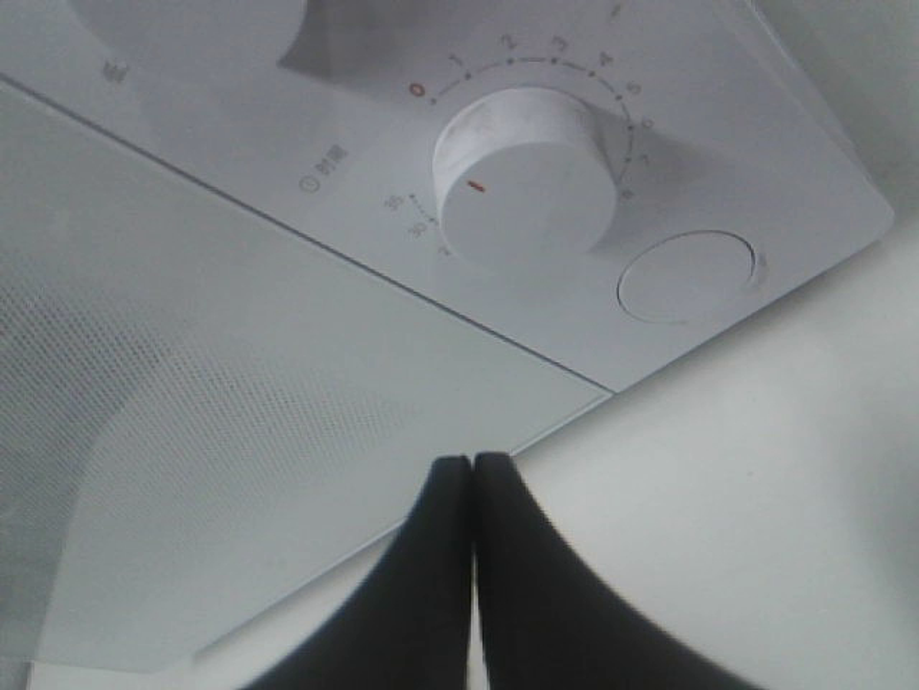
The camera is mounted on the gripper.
Query: Q: distance between the round button at (688, 278) and the timer knob at (524, 173)? Report lengths in mm. Just the number.
Result: 72
Query: Could you tell me the width of the timer knob at (524, 173)? Report lengths in mm. Just the number.
Result: 34
Query: Which of these two is further from the camera: the round button at (688, 278), the timer knob at (524, 173)?
Result: round button
